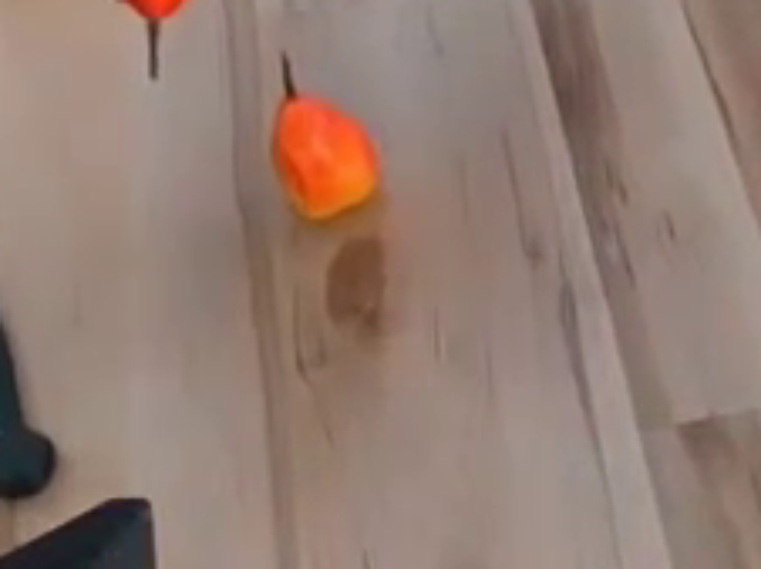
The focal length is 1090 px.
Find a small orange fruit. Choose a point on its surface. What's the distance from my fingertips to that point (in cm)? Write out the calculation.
Where the fingertips would meet: at (522, 534), depth ≈ 10.9 cm
Small orange fruit: at (321, 143), depth ≈ 29.7 cm
Forward = object depth - fingertip depth = 29.7 - 10.9 = 18.8 cm
Right of the fingertips ≈ -3.6 cm
Down from the fingertips ≈ -7.5 cm
Total distance = sqrt(forward^2 + right^2 + down^2) = sqrt(18.8^2 + (-3.6)^2 + (-7.5)^2) = 20.6 cm
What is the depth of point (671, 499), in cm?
26.2
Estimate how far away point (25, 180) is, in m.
0.34
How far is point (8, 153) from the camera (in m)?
0.35
